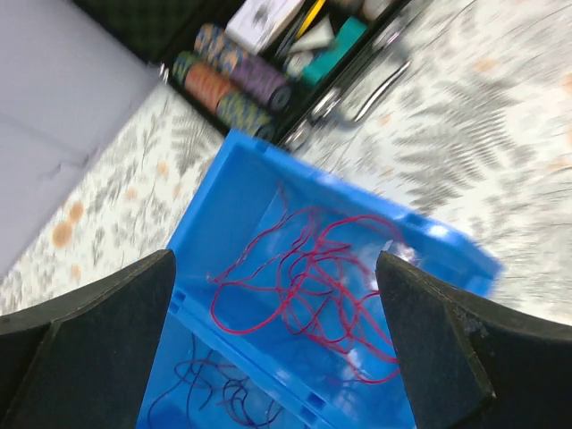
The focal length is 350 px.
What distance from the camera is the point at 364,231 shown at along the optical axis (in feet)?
1.162

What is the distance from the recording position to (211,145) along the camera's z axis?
45.3 centimetres

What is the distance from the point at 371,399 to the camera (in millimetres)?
284

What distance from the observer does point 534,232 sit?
0.999 feet

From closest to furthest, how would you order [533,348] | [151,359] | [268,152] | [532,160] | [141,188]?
[533,348]
[151,359]
[268,152]
[532,160]
[141,188]

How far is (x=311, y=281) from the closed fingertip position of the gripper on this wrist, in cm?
22.3

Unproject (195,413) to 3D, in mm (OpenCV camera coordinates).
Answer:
(-91, 212, 377)

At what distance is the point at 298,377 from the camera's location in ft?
0.802

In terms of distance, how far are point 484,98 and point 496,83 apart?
19mm

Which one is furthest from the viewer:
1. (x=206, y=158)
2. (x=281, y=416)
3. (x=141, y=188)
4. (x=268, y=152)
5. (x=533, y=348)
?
(x=141, y=188)

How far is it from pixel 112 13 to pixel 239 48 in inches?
5.85

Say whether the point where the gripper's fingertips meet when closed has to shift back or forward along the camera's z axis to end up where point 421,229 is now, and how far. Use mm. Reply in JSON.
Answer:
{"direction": "forward", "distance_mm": 84}

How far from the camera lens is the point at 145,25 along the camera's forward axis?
1.398ft

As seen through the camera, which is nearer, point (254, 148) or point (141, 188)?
point (254, 148)

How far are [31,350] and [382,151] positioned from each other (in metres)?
0.355

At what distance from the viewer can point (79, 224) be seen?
51.2 centimetres

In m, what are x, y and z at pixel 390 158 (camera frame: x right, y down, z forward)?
(0.116, -0.062, 0.364)

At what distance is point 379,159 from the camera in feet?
1.210

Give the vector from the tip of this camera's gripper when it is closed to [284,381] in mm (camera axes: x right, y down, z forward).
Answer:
(5, 96, 95)

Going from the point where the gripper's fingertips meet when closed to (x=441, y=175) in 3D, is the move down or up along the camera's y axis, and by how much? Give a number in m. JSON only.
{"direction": "up", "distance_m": 0.059}

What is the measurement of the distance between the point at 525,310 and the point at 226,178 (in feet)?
0.925

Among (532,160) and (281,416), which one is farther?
(281,416)

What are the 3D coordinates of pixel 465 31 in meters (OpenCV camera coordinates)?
(0.195, -0.195, 0.363)

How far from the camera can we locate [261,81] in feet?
1.280

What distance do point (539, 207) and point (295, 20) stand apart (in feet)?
1.071

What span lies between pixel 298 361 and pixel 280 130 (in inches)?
9.02

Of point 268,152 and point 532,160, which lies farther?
point 532,160
